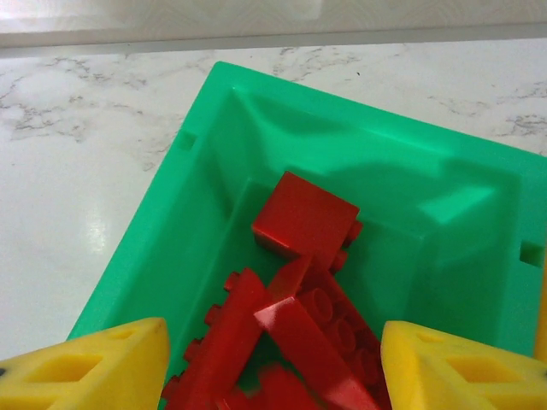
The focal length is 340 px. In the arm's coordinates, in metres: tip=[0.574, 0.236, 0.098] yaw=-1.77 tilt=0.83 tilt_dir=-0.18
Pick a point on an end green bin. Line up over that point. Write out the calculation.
End green bin: pixel (171, 213)
Going straight down, the gripper lands at: (277, 339)
Gap right in the image: about -0.034 m
Gap up in the image: about 0.037 m
Image right, in the arm's axes = (cos(yaw), sin(yaw)) = (cos(-1.77), sin(-1.77)) = (-0.198, -0.980)
Image up, in the arm's axes = (-sin(yaw), cos(yaw)) = (0.980, -0.198)
Move = gap right * image right + gap up * image up = -0.034 * (-0.198, -0.980) + 0.037 * (0.980, -0.198) = (0.043, 0.026) m
Target = tip + move = (0.574, 0.236) + (0.043, 0.026) = (0.617, 0.262) m
Length of the move = sqrt(0.043^2 + 0.026^2) = 0.050 m
Lined up to begin with (within 0.02 m)? 0.050 >= 0.02, so no
